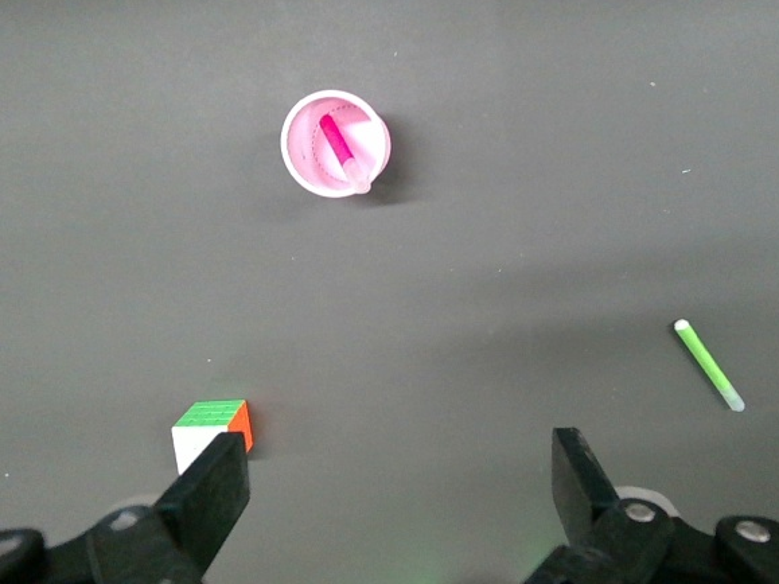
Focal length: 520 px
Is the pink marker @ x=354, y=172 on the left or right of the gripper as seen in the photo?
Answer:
left
